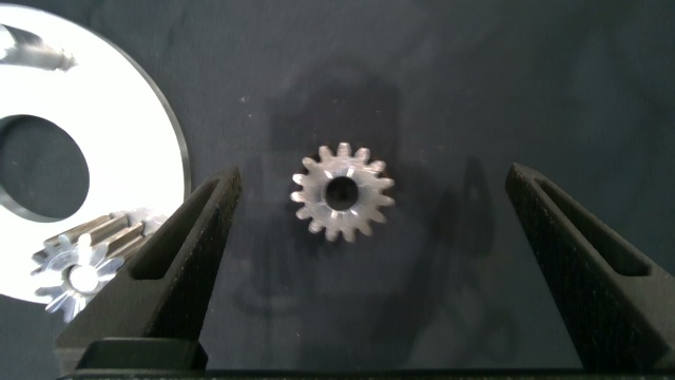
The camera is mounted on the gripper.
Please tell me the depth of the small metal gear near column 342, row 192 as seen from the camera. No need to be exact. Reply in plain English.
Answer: I'd estimate 0.15 metres.
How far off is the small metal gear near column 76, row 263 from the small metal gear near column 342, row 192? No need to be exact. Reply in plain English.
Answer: ~0.11 metres
